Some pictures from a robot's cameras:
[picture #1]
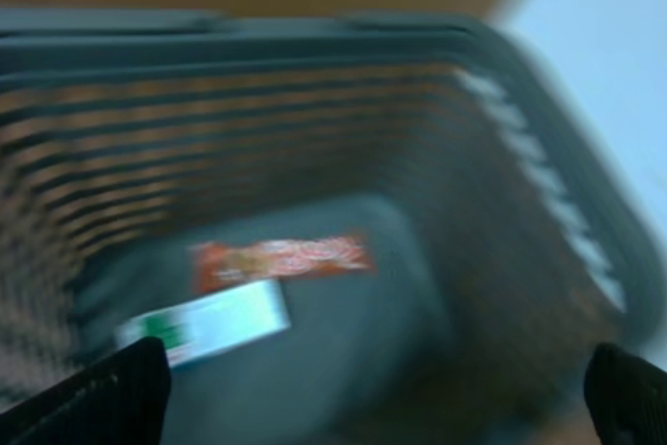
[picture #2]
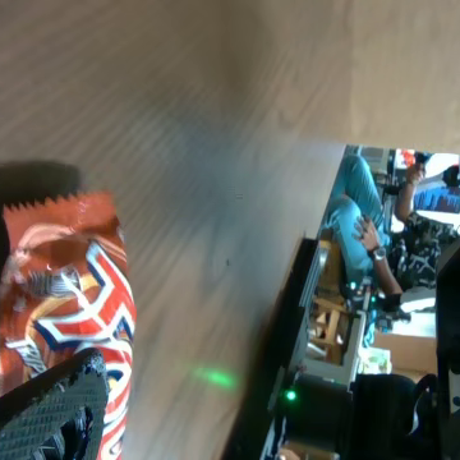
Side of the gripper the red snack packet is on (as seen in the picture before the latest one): left
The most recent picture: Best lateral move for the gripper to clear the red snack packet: right.
